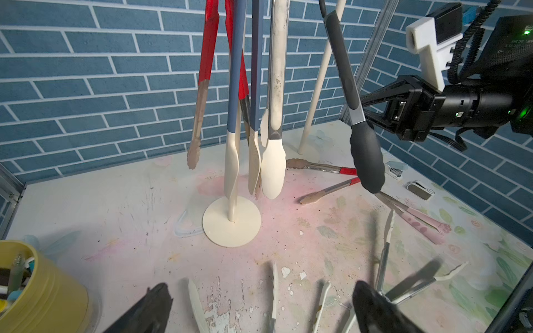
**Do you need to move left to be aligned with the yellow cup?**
Yes.

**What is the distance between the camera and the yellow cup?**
Roughly 8.7 inches.

